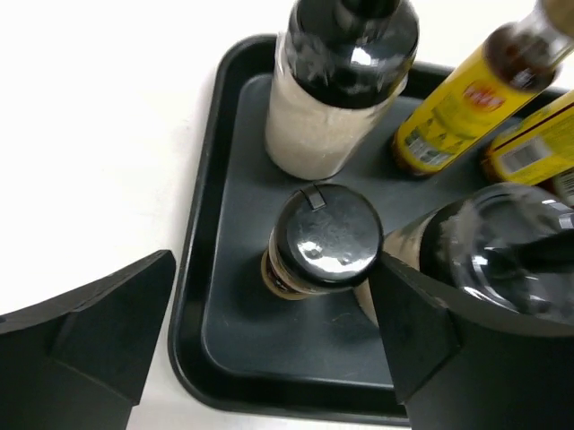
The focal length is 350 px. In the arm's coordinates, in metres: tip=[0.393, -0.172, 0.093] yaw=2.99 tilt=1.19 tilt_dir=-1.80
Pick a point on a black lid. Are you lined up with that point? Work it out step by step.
Black lid: at (327, 228)
Spot straight below the gripper: (269, 258)
Offset right in the picture ~ 0.017 m
Offset up in the picture ~ 0.006 m
Picture right, in the arm's axes = (cos(yaw), sin(yaw)) = (cos(2.99), sin(2.99)) = (-0.989, 0.151)
Picture up, in the arm's axes = (-sin(yaw), cos(yaw)) = (-0.151, -0.989)
Move = offset right * picture right + offset up * picture up = 0.017 * (-0.989, 0.151) + 0.006 * (-0.151, -0.989) = (-0.018, -0.003) m
New position = tip + move = (0.393, -0.172) + (-0.018, -0.003) = (0.375, -0.175) m
Distance to move = sqrt((-0.018)**2 + (-0.003)**2) = 0.018 m
Lined up (within 0.02 m)? 0.018 < 0.02, so yes
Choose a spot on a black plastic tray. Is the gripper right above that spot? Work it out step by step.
Black plastic tray: at (252, 351)
Spot straight below the gripper: (269, 258)
Offset right in the picture ~ 0.000 m
Offset up in the picture ~ -0.041 m
Picture right, in the arm's axes = (cos(yaw), sin(yaw)) = (cos(2.99), sin(2.99)) = (-0.989, 0.151)
Picture up, in the arm's axes = (-sin(yaw), cos(yaw)) = (-0.151, -0.989)
Move = offset right * picture right + offset up * picture up = 0.000 * (-0.989, 0.151) + (-0.041) * (-0.151, -0.989) = (0.006, 0.041) m
New position = tip + move = (0.393, -0.172) + (0.006, 0.041) = (0.399, -0.131) m
Distance to move = sqrt(0.006**2 + 0.041**2) = 0.041 m
Lined up (within 0.02 m)? 0.041 >= 0.02, so no
